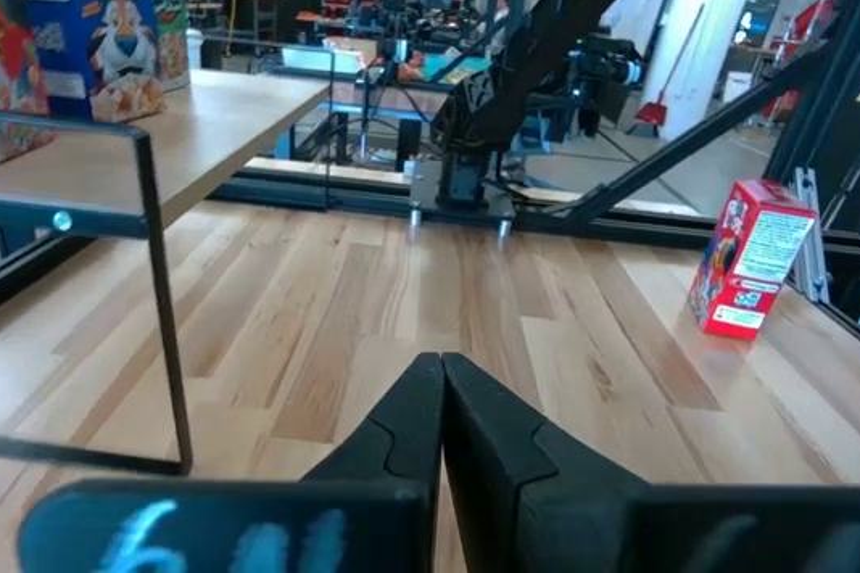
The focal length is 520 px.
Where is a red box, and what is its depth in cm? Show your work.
Position in the image: (765, 224)
Edge pixels: (710, 331), (782, 187)
Size in pixels = sqrt((782 - 710)^2 + (331 - 187)^2) = 161 px
Real size ≈ 13.1 cm
Distance = focal length * real size / size in pixels = 520 * 13.1 / 161 = 42.3 cm
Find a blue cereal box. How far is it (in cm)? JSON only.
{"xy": [95, 28], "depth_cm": 29.3}
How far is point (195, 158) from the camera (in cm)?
28.3
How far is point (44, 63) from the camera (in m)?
0.29
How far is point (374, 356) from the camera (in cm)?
38.9
